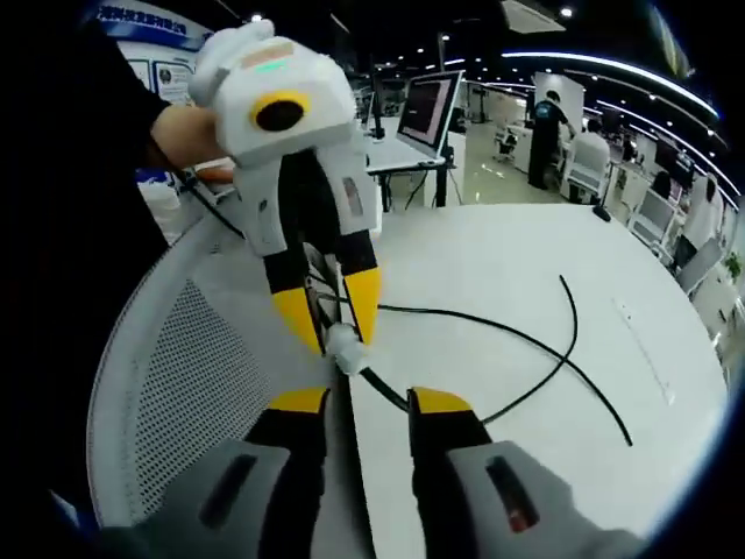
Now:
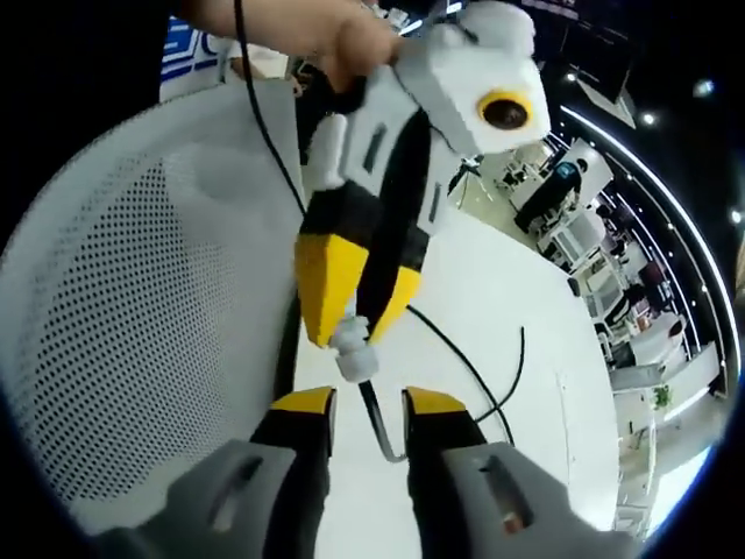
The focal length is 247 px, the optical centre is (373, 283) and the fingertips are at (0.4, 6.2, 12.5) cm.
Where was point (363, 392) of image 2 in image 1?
[371, 381]
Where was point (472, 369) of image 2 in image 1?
[522, 336]
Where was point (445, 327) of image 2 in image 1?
[479, 311]
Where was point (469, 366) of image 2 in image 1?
[518, 334]
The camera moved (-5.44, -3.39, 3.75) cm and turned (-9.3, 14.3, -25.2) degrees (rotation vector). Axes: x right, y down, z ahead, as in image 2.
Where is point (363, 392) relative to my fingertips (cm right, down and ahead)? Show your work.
Same point in image 1: (371, 381)
Lens distortion: small
Corrected for the turn = (371, 381) rotated by (9.3, -14.3, 25.2) degrees = (278, 318)
Shift in x = 278 - 363 = -85 px
Pixels from centre = 278 - 373 = -95 px
Depth = (focal length * move right - pixels from centre * move ahead) / shift = (247 * (-5.44) - (-95) * 3.75) / (-85) = (-1343.68 - (-356.25)) / (-85) = -987.43 / (-85) = 11.6 cm
Right of the camera ~ -0.5 cm
Down from the camera ~ 5.5 cm
From the fingertips = (right, down, depth) - fingertips = (-0.5, 5.5, 11.6) - (0.4, 6.2, 12.5) = (-0.9, -0.7, -0.9) cm
Would the fingertips close on that exact spot? yes
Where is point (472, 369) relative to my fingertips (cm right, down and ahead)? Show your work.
Same point in image 1: (522, 336)
Lens distortion: too large to triangulate
Estimated depth ~ 33.9 cm
Right of the camera ~ 15.1 cm
Down from the camera ~ 13.1 cm
From the fingertips = (right, down, depth) - fingertips = (15.1, 13.1, 33.9) - (0.4, 6.2, 12.5) = (14.7, 6.9, 21.4) cm
Would the fingertips close on that exact spot? no
